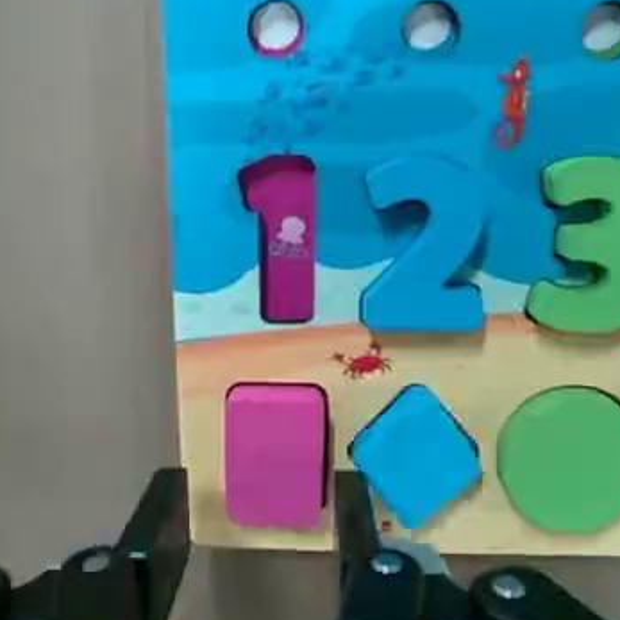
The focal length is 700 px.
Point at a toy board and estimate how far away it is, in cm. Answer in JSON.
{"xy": [517, 115], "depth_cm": 14.8}
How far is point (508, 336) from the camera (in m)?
0.160
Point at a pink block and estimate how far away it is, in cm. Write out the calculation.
Pixel: (274, 422)
Endpoints: (276, 385), (276, 526)
Apparent size = 526 - 385 = 141 px
Actual size ≈ 3.5 cm
Distance from the camera = focal length × actual size / apparent size = 700 × 3.5 / 141 = 17.4 cm
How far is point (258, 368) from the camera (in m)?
0.164
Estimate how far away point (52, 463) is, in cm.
17.9
